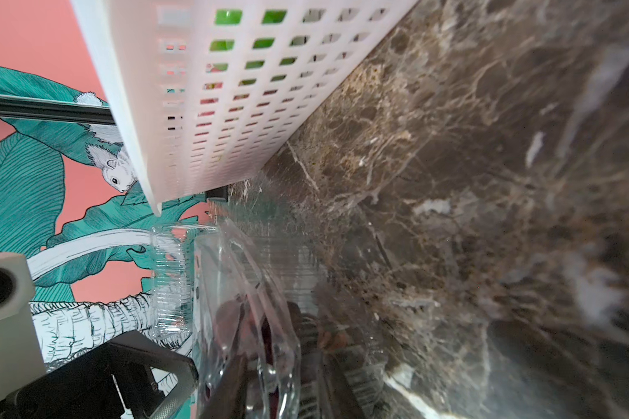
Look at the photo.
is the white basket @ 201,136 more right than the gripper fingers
No.
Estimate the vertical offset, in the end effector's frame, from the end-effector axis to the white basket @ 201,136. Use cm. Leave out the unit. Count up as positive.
5.5
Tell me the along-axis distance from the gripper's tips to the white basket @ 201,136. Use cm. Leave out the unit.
8.2
